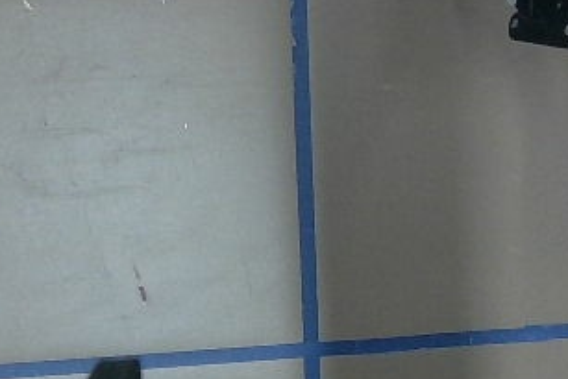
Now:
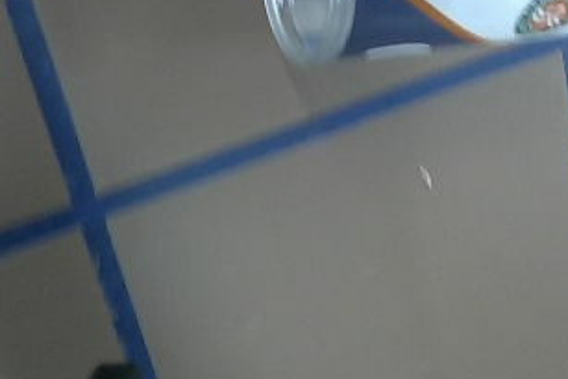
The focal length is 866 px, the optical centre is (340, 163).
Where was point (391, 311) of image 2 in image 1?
[493, 119]
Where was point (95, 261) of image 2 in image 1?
out of view
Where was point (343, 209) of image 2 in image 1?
[474, 24]
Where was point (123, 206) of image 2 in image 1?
out of view
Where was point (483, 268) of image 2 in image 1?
out of view
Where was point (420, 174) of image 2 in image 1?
hidden
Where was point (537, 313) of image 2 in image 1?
out of view
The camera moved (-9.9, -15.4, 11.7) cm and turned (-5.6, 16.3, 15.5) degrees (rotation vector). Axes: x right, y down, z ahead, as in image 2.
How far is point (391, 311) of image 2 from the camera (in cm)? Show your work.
Same point in image 1: (493, 119)
Lens distortion: small
With the camera's turn undone = (493, 119) rotated by (5.6, -16.3, -15.5) degrees = (219, 28)
Shift in y = 28 - 311 = -283 px
Pixels from centre = 28 - 163 = -135 px
Depth = (focal length * move down - pixels from centre * move ahead) / shift = (866 * (-15.4) - (-135) * 11.7) / (-283) = (-13336.4 - (-1579.5)) / (-283) = -11756.9 / (-283) = 41.5 cm
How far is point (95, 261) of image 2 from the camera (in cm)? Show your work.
Same point in image 1: out of view, so can't triangulate
Estimated depth ~ 35.1 cm
